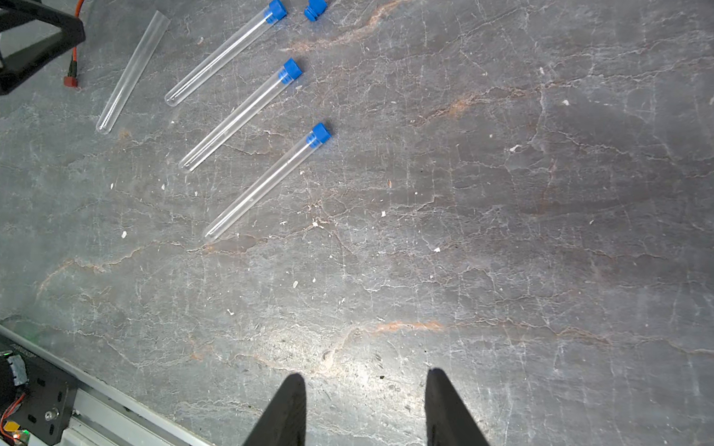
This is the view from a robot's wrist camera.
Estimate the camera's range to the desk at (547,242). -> It's about 9.0 inches away.
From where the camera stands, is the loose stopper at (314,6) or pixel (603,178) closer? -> Pixel (603,178) is closest.
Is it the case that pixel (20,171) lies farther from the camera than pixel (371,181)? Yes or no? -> yes
